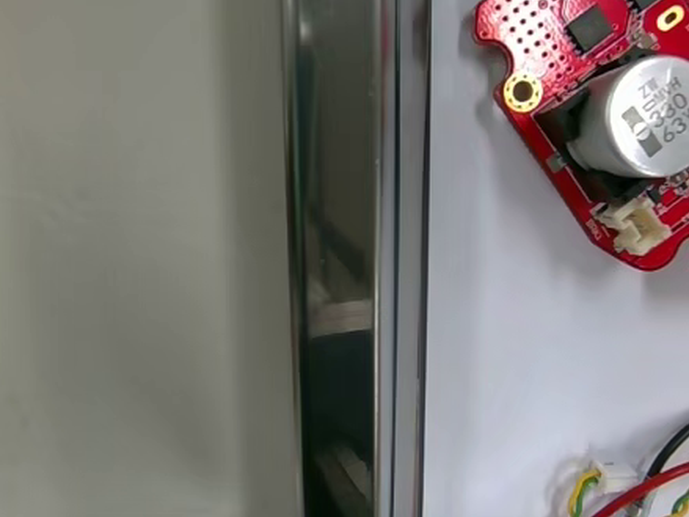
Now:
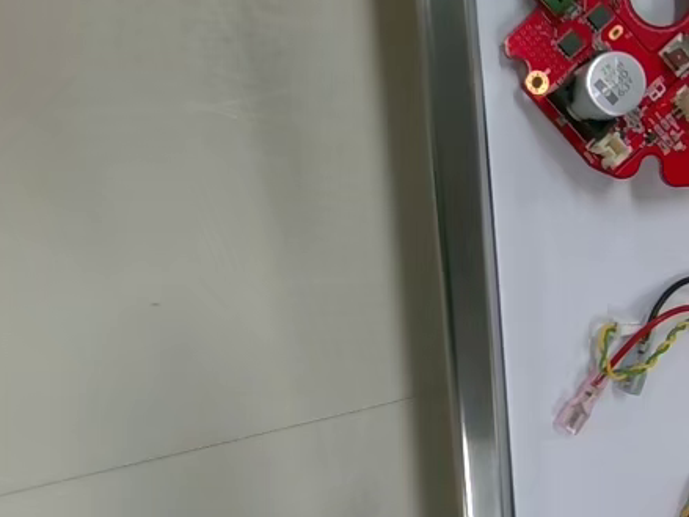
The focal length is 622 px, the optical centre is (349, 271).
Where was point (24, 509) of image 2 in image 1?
out of view
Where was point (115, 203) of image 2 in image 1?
out of view
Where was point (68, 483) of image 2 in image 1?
out of view
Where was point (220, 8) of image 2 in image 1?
out of view
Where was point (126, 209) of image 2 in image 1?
out of view
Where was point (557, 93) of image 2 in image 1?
moved
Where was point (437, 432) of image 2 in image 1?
out of view
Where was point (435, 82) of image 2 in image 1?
out of view
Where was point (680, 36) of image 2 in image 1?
out of view
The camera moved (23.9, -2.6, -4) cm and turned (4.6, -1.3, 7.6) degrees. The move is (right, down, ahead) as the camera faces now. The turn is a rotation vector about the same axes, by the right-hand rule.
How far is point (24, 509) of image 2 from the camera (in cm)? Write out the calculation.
In image 1: out of view, so can't triangulate
Depth by eye ≈ 17.4 cm
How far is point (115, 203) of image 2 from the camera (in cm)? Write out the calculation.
In image 1: out of view, so can't triangulate
Depth by eye ≈ 16.2 cm
